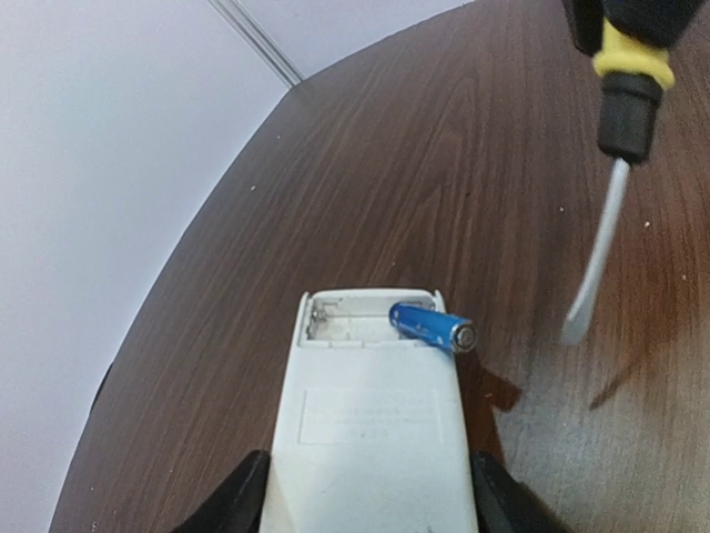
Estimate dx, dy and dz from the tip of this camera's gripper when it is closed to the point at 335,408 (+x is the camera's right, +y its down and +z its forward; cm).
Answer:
(-0.9, -1.7, 0.6)

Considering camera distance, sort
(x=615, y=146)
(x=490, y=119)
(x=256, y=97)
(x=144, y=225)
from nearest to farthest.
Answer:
(x=615, y=146) < (x=490, y=119) < (x=144, y=225) < (x=256, y=97)

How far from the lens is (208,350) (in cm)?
27.4

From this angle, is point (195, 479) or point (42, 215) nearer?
point (195, 479)

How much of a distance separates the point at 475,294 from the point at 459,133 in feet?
0.439

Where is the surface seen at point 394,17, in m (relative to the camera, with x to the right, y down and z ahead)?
(0.050, -0.431, 0.515)

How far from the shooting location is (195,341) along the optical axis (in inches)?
11.63

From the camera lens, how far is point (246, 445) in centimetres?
19.1

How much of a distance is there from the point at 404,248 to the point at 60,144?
51.8 centimetres

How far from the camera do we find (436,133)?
0.258 m

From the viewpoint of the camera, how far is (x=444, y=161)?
0.232 meters

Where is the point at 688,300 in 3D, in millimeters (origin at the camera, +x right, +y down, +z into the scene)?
(119, 8, 101)

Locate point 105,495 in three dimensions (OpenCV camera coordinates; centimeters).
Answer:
(-24.5, 20.7, 25.4)

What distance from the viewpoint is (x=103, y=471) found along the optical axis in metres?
0.281

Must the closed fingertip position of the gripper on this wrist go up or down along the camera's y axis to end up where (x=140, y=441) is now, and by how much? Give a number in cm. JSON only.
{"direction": "down", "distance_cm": 9.0}

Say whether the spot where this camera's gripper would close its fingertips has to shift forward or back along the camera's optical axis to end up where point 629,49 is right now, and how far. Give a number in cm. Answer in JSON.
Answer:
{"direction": "back", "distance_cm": 3.9}

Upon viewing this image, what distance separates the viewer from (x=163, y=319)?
0.373 meters

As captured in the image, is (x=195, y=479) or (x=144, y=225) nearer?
(x=195, y=479)

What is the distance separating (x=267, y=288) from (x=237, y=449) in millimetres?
120

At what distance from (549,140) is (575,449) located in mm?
164

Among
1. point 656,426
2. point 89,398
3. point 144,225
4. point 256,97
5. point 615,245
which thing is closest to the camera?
point 656,426

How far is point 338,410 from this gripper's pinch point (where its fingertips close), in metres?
0.019

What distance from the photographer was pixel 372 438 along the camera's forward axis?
91 mm

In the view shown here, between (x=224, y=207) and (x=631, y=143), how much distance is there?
1.527 feet

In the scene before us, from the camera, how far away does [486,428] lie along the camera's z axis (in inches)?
4.94

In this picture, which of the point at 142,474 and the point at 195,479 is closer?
the point at 195,479

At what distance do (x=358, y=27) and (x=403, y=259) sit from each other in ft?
1.817
